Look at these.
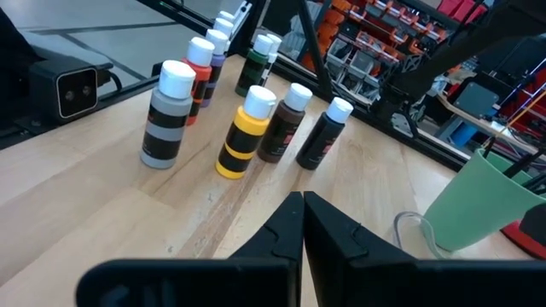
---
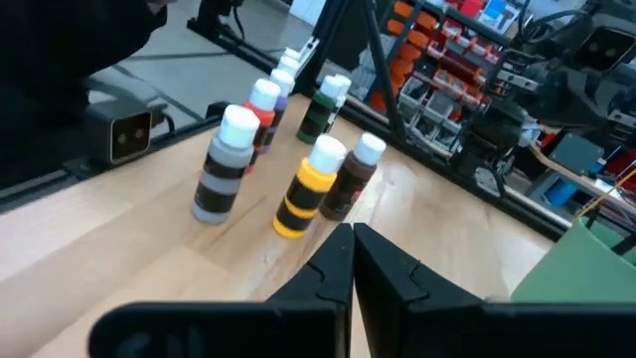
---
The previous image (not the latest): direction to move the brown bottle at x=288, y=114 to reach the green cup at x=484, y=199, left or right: right
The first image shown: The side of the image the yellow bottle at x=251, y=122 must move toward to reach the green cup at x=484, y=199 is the right.
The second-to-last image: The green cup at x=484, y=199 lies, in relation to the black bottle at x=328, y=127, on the right side of it in the image.
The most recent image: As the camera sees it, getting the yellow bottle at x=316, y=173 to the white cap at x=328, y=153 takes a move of 1.0 cm right, 1.6 cm up and 0.9 cm back.
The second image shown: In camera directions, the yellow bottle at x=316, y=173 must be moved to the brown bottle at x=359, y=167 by 4.2 cm right, 0.7 cm up and 4.9 cm forward.
